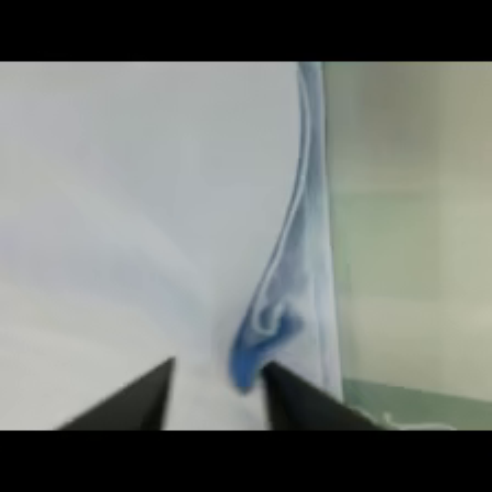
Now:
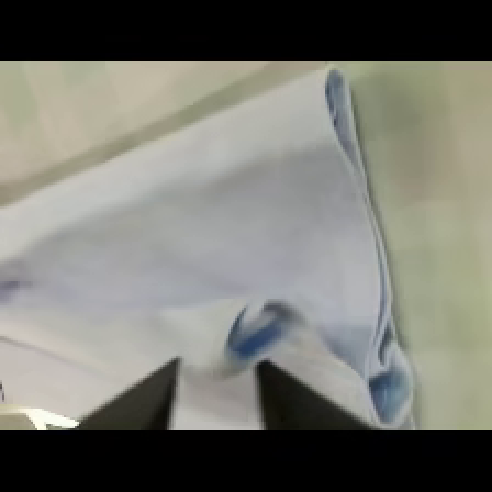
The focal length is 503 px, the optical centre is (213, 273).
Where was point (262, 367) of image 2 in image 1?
on the gripper
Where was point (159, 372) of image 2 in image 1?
on the gripper
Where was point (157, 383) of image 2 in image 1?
on the gripper
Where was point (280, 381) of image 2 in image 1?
on the gripper
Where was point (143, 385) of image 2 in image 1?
on the gripper
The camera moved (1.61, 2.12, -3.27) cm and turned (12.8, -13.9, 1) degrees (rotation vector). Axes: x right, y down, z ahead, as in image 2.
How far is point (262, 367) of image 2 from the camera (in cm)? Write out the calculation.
In image 1: it moves with the camera, so can't triangulate
Depth by eye ≈ 18.3 cm
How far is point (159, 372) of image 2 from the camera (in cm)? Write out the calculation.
In image 1: it moves with the camera, so can't triangulate
Depth by eye ≈ 17.6 cm
